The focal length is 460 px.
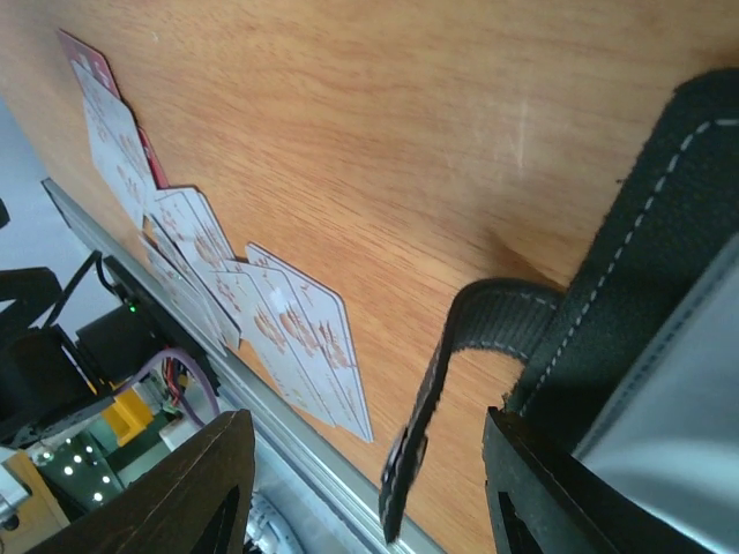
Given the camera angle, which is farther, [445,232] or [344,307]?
[344,307]

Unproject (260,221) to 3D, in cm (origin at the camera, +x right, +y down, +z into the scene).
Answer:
(-3.6, -1.8, 15.6)

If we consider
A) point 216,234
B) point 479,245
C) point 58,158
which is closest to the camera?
point 479,245

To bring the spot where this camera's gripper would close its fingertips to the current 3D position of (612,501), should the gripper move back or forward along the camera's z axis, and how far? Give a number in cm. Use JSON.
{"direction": "back", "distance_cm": 3.7}

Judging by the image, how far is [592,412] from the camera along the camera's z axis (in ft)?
0.273

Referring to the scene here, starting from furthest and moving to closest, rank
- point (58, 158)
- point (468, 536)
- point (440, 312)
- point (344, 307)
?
point (58, 158) > point (468, 536) > point (344, 307) > point (440, 312)

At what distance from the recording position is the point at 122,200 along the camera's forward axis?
0.289m

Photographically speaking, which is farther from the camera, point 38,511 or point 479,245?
point 38,511

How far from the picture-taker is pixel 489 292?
8.7 cm

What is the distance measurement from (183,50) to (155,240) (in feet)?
0.620

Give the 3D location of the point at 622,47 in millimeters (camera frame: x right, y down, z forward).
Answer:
(30, -27, 53)

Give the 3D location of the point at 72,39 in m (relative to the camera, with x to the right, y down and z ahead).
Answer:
(-0.130, -0.103, 0.198)

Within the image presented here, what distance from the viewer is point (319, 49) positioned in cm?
9.0

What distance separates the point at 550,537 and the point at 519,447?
0.014 metres

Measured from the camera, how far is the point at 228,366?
0.343 metres

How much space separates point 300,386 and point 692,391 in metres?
0.177

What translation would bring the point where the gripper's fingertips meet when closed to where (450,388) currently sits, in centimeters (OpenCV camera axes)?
(2.2, -0.3, 2.8)

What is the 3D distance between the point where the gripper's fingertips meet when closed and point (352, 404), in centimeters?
9.0

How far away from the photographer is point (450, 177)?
83 millimetres

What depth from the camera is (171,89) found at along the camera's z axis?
15.1 centimetres

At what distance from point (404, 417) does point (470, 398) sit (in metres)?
0.043

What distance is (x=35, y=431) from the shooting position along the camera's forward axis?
35.5cm

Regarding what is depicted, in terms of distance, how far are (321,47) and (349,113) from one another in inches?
0.53

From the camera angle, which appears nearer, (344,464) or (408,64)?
(408,64)

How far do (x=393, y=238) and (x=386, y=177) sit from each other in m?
0.016

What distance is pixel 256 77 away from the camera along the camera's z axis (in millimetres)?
111

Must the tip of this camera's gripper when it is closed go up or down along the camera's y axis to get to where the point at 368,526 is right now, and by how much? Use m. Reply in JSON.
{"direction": "down", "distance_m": 0.120}
